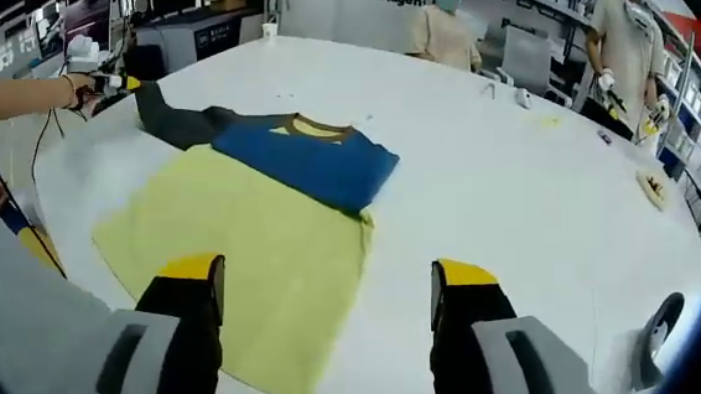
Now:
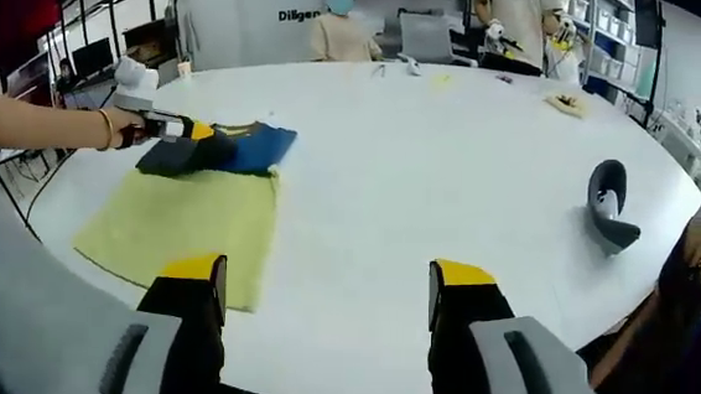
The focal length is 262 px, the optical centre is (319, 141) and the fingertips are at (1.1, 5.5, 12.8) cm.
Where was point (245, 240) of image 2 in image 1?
[311, 303]
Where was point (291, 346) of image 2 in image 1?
out of view
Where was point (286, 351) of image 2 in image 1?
out of view
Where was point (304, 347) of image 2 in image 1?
out of view
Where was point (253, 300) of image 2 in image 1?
[309, 392]
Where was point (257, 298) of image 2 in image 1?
[314, 388]
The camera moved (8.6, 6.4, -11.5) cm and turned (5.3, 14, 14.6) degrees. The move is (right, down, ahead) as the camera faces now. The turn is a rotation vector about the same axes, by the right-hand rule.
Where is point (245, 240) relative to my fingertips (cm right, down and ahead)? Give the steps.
Match in image 1: (311, 303)
Lens distortion: too large to triangulate
Estimated depth ~ 32.8 cm
Right of the camera ~ -10.0 cm
Down from the camera ~ 13.4 cm
From the fingertips = (right, down, depth) - fingertips = (-10.0, 13.4, 32.8) - (1.1, 5.5, 12.8) = (-11.1, 7.9, 20.0) cm
Between the fingers? no
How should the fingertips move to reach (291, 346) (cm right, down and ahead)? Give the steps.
Match in image 1: out of view, so can't triangulate
Estimated depth ~ 20.2 cm
Right of the camera ~ -2.8 cm
Down from the camera ~ 20.4 cm
From the fingertips = (right, down, depth) - fingertips = (-2.8, 20.4, 20.2) - (1.1, 5.5, 12.8) = (-3.9, 14.9, 7.4) cm
Between the fingers? no
